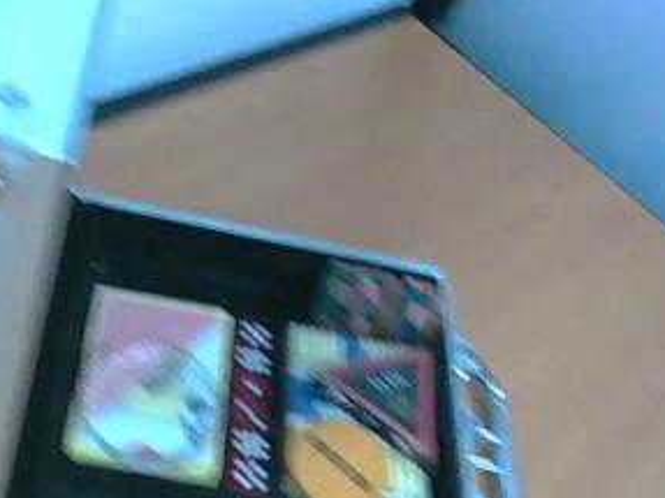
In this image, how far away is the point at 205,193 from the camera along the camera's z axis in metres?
0.54

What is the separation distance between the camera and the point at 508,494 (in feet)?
1.47

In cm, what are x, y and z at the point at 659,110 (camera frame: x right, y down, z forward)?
(23.9, -10.0, 70.9)

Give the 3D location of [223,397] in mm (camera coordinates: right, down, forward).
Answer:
(-50, 68, 412)

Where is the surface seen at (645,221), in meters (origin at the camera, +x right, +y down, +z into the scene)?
(0.217, -0.017, 0.662)

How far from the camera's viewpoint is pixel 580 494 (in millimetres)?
475

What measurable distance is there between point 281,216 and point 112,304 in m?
0.16

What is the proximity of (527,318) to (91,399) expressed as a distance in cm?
28.2

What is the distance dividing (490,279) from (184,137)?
0.21m

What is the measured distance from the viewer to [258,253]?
0.47 m

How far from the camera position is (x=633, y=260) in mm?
628

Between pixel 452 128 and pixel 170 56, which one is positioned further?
pixel 452 128

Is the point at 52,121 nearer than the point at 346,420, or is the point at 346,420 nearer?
the point at 52,121

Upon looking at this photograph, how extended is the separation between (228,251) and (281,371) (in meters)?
0.07

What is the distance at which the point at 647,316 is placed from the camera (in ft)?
1.94

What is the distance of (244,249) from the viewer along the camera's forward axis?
18.55 inches

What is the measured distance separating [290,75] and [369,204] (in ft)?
0.42

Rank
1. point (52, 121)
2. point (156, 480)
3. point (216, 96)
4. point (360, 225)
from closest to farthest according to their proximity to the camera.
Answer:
point (52, 121)
point (156, 480)
point (360, 225)
point (216, 96)

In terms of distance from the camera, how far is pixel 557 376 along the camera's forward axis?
53.0cm

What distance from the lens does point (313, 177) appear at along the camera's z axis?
1.913ft

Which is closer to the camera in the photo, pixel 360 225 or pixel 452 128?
pixel 360 225

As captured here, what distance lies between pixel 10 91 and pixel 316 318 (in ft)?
0.96

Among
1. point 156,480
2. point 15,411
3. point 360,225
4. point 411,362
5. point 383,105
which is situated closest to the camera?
point 15,411
